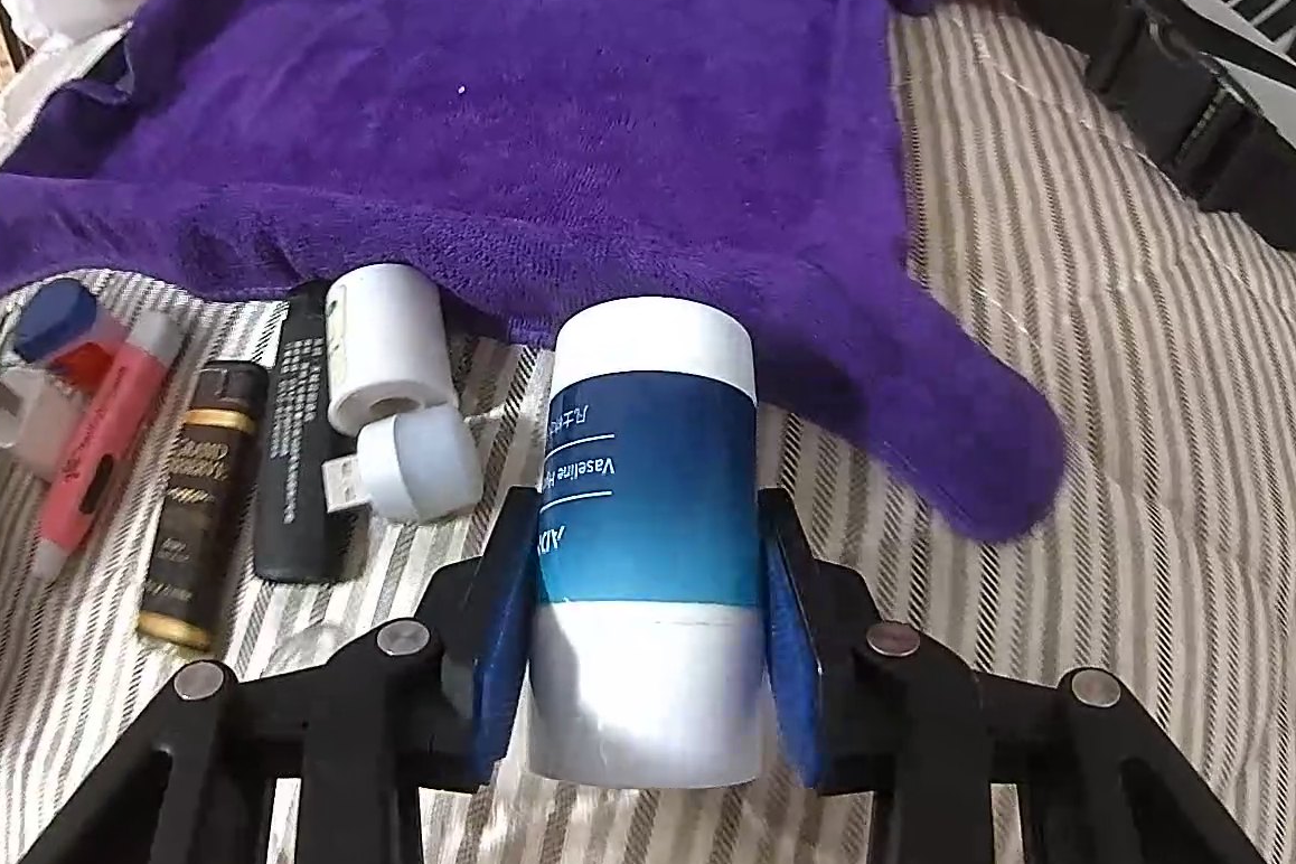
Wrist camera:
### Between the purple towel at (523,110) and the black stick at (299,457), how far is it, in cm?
12.9cm

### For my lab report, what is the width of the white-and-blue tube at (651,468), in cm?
3.3cm

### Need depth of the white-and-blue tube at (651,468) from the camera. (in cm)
9.7cm

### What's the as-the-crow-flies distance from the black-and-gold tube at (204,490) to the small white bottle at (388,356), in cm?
6.3cm

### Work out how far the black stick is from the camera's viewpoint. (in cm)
14.3cm

